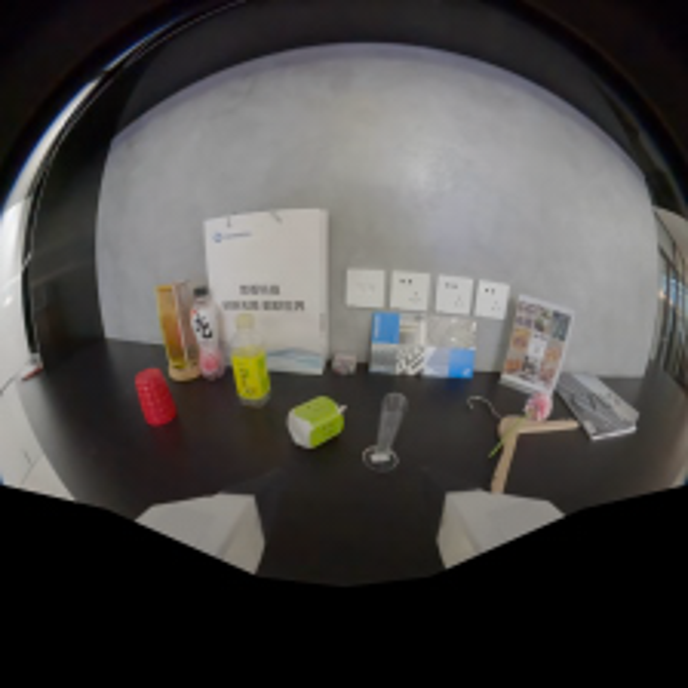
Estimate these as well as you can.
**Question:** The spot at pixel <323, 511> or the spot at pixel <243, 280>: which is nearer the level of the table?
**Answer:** the spot at pixel <323, 511>

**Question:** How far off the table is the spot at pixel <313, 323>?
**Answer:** 12.1 cm

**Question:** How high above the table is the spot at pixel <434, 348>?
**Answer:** 6.2 cm

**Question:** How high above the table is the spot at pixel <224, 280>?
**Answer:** 21.4 cm

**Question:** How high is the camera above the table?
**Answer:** 29.1 cm

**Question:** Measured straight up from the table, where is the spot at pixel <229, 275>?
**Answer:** 22.6 cm

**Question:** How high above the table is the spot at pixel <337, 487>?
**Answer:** 0.0 cm

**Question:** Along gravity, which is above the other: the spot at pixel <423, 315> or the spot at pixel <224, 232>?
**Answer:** the spot at pixel <224, 232>

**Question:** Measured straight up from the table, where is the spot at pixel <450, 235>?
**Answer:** 32.0 cm

